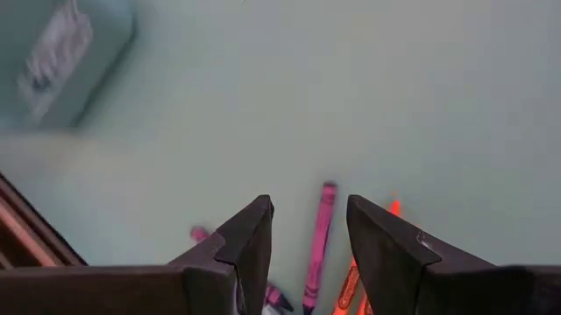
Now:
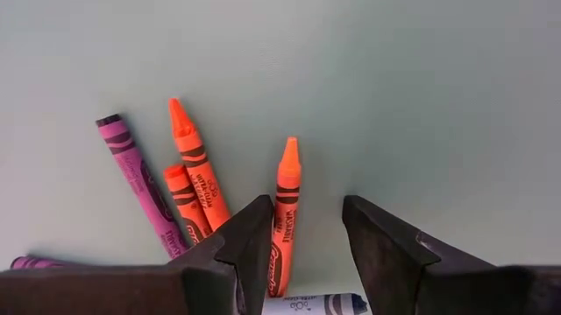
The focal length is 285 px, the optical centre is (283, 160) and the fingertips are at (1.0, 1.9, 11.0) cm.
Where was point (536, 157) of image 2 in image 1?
out of view
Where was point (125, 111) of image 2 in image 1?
[336, 179]
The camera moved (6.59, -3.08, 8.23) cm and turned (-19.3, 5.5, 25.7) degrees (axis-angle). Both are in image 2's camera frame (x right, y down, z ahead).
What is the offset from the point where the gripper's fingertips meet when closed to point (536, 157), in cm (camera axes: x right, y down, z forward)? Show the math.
In image 1: out of view, so can't triangulate
Depth by eye ≈ 9.3 cm
Right of the camera ≈ 8.4 cm
Down from the camera ≈ -0.1 cm
Offset = (right, down, depth) - fingertips = (8.4, -0.1, 9.3) - (1.0, 1.9, 11.0) = (7.4, -2.0, -1.7) cm
Would closing now pinch that exact spot? no
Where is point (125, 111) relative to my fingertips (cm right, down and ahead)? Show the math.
In image 1: (336, 179)
Lens distortion: small
Without the rotation = (336, 179) rotated by (19.3, -5.5, -25.7) degrees = (292, 65)
Parallax in x = 292 - 125 = 167 px
Pixels from centre = 292 - 283 = 9 px
Depth = (focal length · move right - pixels from centre · move ahead) / parallax = (285 · 6.59 - 9 · 8.23) / 167 = (1878.15 - 74.07) / 167 = 1804.08 / 167 = 10.8 cm
Right of the camera = (x - centre x) · depth / focal length = (125 - 283) · 10.8 / 285 = -6.0 cm
Down from the camera = (y - centre y) · depth / focal length = (111 - 160) · 10.8 / 285 = -1.9 cm
Offset = (right, down, depth) - fingertips = (-6.0, -1.9, 10.8) - (1.0, 1.9, 11.0) = (-7.0, -3.8, -0.2) cm
Would closing now pinch that exact spot? no
